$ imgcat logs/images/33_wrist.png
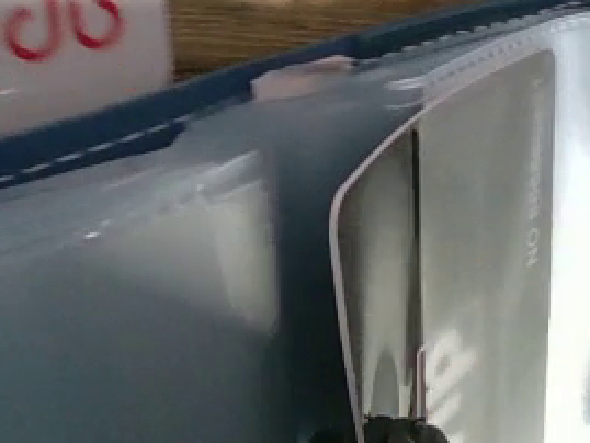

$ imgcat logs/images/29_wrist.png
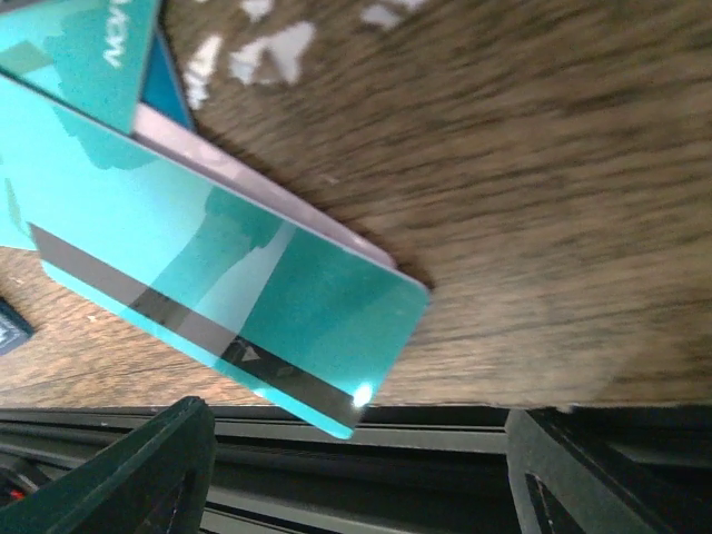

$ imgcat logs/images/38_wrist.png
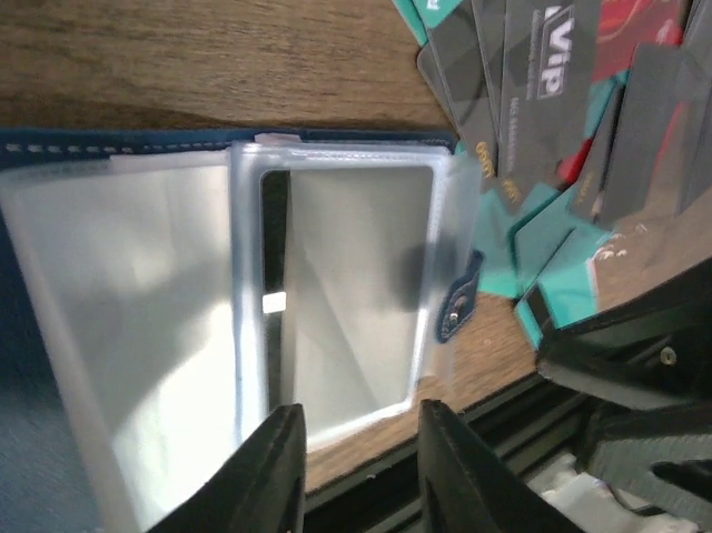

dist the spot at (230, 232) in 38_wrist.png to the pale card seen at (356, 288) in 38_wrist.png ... 4.3 centimetres
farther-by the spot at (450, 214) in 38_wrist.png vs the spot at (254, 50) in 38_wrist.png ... 3.8 centimetres
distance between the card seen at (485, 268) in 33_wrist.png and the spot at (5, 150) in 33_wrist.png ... 5.9 centimetres
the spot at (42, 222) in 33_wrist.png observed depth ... 7.4 centimetres
